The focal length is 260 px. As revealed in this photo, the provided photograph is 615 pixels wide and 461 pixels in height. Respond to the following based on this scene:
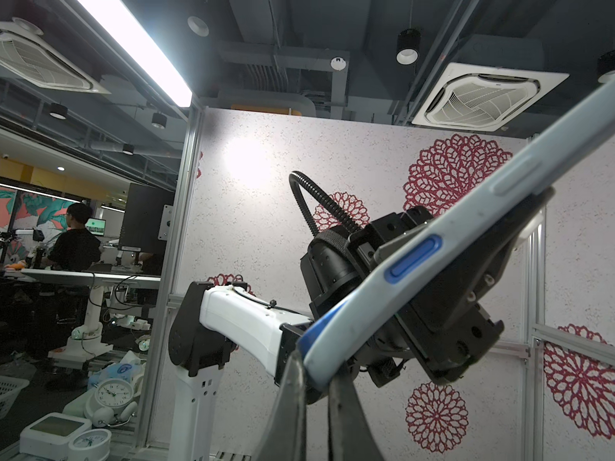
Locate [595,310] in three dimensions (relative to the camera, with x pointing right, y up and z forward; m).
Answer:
(0.642, -0.167, 0.545)

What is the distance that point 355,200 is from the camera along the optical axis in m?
0.77

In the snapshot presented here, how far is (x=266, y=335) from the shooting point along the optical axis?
29.6cm

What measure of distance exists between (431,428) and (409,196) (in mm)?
607

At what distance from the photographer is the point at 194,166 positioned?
810 mm

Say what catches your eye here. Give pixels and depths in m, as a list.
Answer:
- phone case (472, 223): 0.081 m

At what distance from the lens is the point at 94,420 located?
75.4 centimetres

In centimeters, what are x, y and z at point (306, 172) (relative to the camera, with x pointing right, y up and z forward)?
(-0.1, 16.8, 79.1)

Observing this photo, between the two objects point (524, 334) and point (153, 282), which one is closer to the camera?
point (524, 334)

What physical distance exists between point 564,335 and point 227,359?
758 mm

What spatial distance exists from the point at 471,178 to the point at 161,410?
109.9 centimetres

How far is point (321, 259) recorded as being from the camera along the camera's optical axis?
26.3 centimetres

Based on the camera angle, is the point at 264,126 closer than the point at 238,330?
No

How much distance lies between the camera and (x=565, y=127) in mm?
80

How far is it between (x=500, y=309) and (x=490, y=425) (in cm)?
29.2

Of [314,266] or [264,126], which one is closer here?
[314,266]

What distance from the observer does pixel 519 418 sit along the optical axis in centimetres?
68.5

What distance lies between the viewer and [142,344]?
3.690 feet
